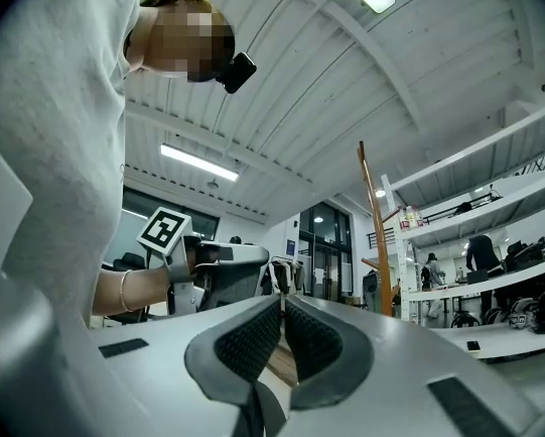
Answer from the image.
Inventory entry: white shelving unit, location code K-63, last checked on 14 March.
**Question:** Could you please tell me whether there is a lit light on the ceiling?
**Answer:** Yes, there is.

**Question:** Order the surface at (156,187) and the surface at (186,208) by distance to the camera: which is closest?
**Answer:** The surface at (156,187).

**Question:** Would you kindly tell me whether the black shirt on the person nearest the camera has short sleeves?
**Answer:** The shirt on the person nearest the camera is actually light-coloured, not black, and it does appear to have short sleeves.

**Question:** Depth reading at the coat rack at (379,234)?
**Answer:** Approx. 0.46 meters.

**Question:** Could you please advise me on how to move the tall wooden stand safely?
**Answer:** Hold it firmly and keep it upright.

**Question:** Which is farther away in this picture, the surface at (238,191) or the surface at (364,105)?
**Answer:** The surface at (238,191).

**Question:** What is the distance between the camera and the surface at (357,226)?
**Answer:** Approx. 6.57 meters.

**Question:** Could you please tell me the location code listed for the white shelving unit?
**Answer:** The location code listed for the white shelving unit is K-63.

